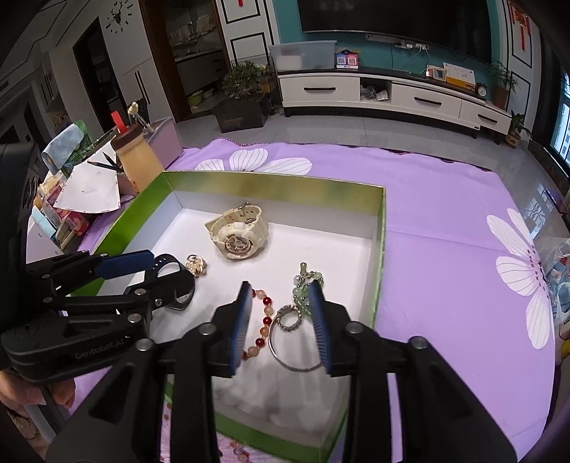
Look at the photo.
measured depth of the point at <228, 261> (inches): 9.3
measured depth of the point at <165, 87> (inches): 73.3
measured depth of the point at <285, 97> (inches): 58.0
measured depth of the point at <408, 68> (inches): 47.4
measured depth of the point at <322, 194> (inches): 8.0
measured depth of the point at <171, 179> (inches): 10.5
